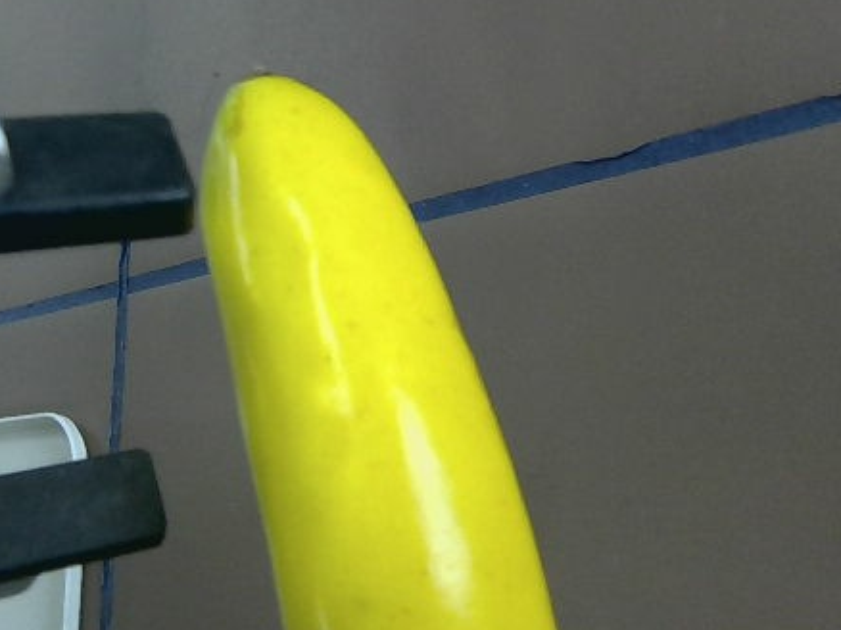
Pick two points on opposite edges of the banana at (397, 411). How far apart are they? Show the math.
Real span ≈ 3.8 cm
Edge pixels: (248, 441), (484, 394)
Span in pixels = √((484 - 248)² + (441 - 394)²) = 241 px
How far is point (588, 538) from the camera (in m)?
0.316
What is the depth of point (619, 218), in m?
0.330
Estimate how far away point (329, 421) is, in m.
0.129
